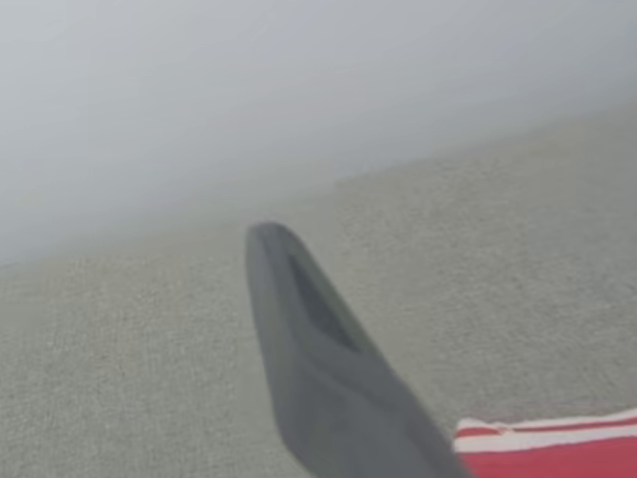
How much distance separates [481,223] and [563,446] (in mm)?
150

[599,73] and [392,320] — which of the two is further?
[599,73]

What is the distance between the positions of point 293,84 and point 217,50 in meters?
0.067

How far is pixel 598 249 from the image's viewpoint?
39.0 cm

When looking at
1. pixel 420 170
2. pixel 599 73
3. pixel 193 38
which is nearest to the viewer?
pixel 420 170

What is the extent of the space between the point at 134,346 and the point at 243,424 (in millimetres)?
84

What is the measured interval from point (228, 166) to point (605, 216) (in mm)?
303

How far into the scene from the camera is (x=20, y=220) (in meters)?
0.605

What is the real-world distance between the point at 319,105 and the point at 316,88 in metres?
0.015

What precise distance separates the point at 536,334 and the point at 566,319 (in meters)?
0.016

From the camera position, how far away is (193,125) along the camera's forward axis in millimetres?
593

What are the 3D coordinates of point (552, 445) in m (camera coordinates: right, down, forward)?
(0.082, 0.074, 0.299)

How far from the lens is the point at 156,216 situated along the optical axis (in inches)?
24.86

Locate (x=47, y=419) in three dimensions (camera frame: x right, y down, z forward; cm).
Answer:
(-12.9, 8.9, 34.8)

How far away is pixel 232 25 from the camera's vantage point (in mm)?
556

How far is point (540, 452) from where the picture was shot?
29.6 centimetres

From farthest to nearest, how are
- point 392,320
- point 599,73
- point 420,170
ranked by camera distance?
point 599,73 → point 420,170 → point 392,320

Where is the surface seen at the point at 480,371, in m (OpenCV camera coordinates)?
(0.065, 0.055, 0.338)

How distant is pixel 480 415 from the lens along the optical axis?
1.046 feet

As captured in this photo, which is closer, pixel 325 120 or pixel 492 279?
pixel 492 279

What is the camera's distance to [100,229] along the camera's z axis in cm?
62.6

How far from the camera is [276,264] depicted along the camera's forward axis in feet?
0.323

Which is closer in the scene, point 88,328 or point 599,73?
point 88,328
